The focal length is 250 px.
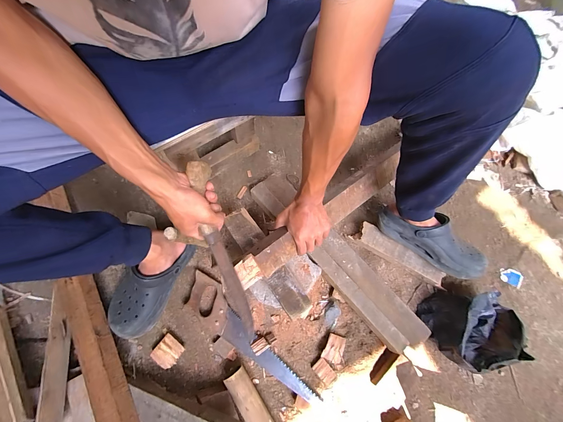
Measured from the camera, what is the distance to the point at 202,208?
14.72 inches

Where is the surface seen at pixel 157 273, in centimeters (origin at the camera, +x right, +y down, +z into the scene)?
(-27.6, 14.0, 56.7)

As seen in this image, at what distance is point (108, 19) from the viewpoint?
0.24 m

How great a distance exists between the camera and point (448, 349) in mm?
575

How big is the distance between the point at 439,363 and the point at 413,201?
429mm

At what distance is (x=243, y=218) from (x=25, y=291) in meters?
0.57

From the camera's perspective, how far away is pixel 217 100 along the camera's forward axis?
14.53 inches

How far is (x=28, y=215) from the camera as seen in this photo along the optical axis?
0.36 meters

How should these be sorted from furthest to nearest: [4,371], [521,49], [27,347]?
1. [27,347]
2. [4,371]
3. [521,49]

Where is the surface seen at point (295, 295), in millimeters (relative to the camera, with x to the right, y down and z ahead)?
(30, 184, 554)

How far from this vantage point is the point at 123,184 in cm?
73.0

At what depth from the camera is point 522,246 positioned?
725 mm

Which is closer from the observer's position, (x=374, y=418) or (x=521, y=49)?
(x=521, y=49)

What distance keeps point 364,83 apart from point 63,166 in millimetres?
392

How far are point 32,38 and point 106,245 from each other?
0.31 m

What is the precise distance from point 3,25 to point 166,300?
542mm

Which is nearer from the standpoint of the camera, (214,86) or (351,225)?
(214,86)

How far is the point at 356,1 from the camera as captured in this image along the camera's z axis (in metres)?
0.22

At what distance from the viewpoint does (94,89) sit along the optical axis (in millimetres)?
306

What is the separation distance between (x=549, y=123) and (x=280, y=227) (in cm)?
88.3

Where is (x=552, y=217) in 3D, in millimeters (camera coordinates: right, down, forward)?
(813, 19, 760)

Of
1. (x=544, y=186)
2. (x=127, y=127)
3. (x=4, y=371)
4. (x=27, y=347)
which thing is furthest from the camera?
(x=544, y=186)

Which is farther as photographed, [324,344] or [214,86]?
[324,344]
